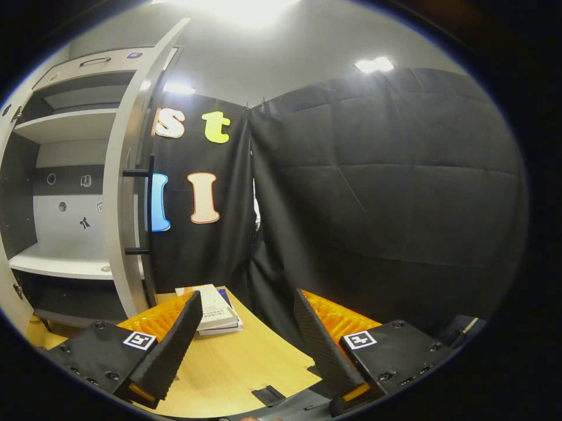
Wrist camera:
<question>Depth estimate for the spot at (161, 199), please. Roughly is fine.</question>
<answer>712 mm</answer>
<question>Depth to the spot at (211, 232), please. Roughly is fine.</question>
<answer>977 mm</answer>
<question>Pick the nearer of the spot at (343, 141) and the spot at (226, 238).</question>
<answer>The spot at (343, 141)</answer>
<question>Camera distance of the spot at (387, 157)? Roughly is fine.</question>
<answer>599 mm</answer>
